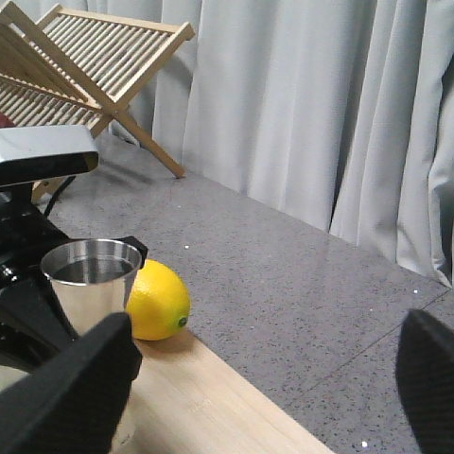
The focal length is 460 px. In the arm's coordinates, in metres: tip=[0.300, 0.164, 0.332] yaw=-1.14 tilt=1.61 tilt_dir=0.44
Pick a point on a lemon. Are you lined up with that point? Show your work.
Lemon: pixel (158, 307)
Going straight down, the gripper lands: below the picture
Offset right in the picture: about -0.079 m
Offset up in the picture: about 0.230 m
Picture right, in the arm's axes = (cos(yaw), sin(yaw)) = (cos(-1.14), sin(-1.14)) = (0.418, -0.909)
Picture up, in the arm's axes = (-sin(yaw), cos(yaw)) = (0.909, 0.418)
Move = offset right * picture right + offset up * picture up = -0.079 * (0.418, -0.909) + 0.230 * (0.909, 0.418) = (0.176, 0.168) m
New position = tip + move = (0.300, 0.164) + (0.176, 0.168) = (0.476, 0.332) m
Distance to move = sqrt(0.176^2 + 0.168^2) = 0.243 m
Lined up (within 0.02 m)? 0.243 >= 0.02, so no
